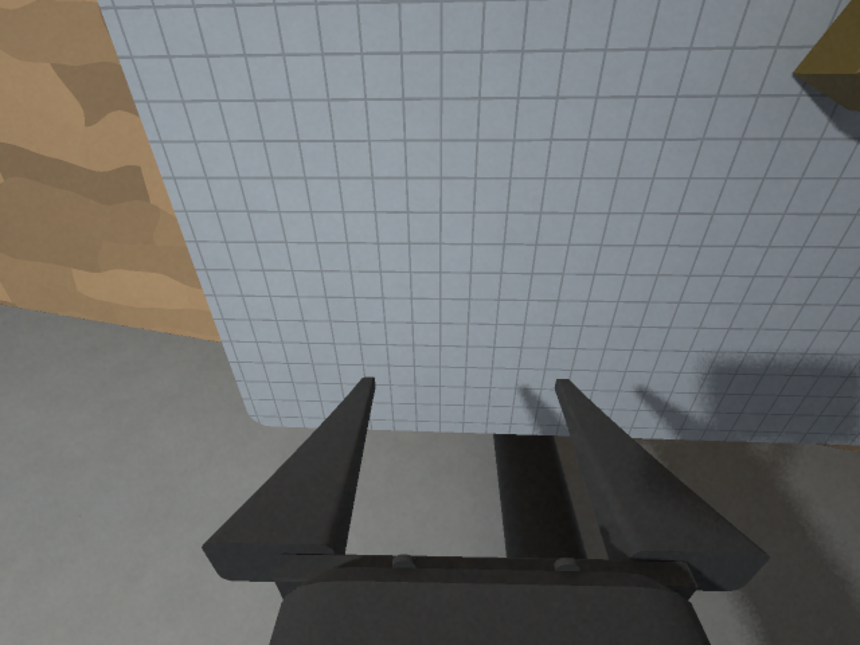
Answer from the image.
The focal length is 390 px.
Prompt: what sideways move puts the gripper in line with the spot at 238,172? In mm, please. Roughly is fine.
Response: 119mm to the left

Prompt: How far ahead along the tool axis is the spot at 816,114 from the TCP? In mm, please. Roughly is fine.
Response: 99mm

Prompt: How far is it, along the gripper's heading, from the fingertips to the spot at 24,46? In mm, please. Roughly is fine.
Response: 111mm

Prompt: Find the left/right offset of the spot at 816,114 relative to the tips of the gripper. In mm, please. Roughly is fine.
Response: 166mm to the right

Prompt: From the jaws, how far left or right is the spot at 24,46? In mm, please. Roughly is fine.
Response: 208mm to the left

